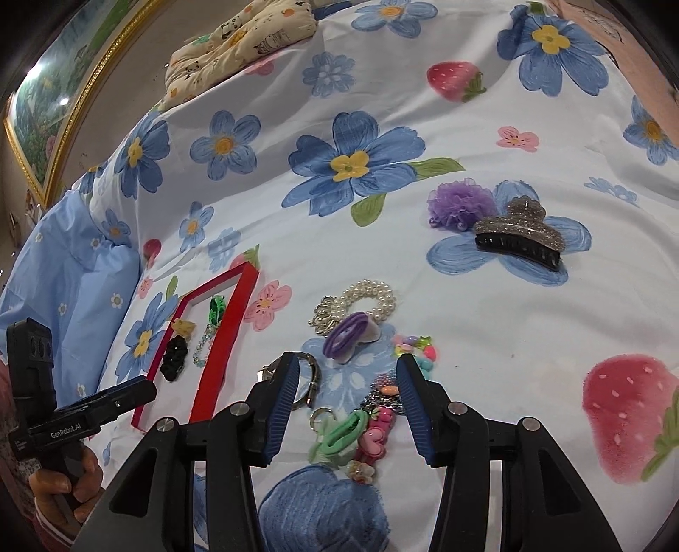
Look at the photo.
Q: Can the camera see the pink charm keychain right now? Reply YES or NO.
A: YES.
